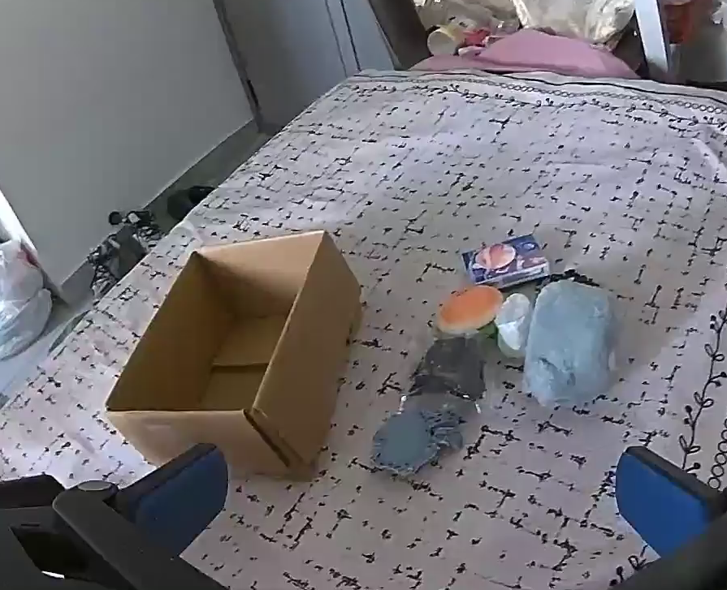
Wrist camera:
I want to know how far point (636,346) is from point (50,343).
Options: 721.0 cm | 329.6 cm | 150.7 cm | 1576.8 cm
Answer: 150.7 cm
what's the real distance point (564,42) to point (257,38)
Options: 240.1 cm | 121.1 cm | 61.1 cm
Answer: 121.1 cm
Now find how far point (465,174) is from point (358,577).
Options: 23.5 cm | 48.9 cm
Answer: 48.9 cm
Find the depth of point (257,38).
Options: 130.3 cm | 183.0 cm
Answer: 183.0 cm
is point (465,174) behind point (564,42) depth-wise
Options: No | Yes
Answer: No
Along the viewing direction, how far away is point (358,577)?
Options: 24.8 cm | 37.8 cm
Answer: 37.8 cm
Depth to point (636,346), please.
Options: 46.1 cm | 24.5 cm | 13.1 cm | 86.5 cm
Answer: 46.1 cm
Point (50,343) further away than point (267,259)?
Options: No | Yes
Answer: Yes
